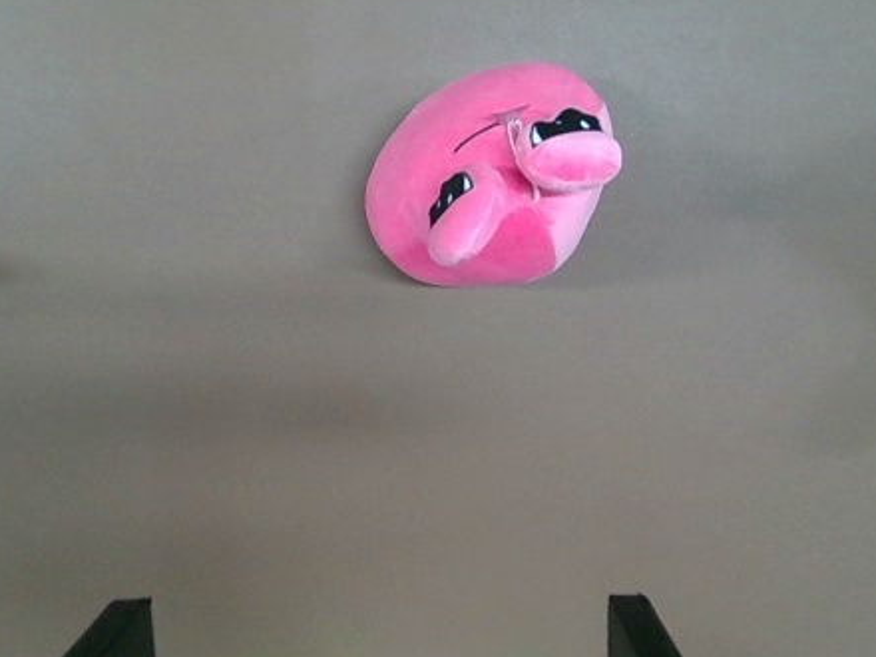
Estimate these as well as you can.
the pink toy at pixel [482, 190] vertical alignment error from the tool axis, hand camera ... 10.5cm up
fingertip plane to the glossy black eye at pixel [572, 120] ... 29.5cm
Vertical direction from the gripper's centerline to the glossy black eye at pixel [572, 120] in wrist view ... up
side offset from the jaws to the pink toy at pixel [482, 190] ... 4.1cm right
side offset from the jaws to the glossy black eye at pixel [572, 120] ... 9.3cm right
